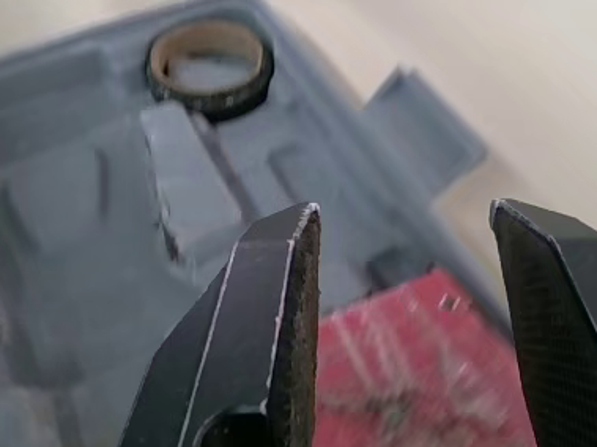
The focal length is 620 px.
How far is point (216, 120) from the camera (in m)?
0.194
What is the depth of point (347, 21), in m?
0.256
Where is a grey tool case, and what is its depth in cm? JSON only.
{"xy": [43, 216], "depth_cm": 17.3}
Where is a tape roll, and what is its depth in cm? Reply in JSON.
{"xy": [191, 43], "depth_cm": 21.6}
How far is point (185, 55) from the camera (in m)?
0.215
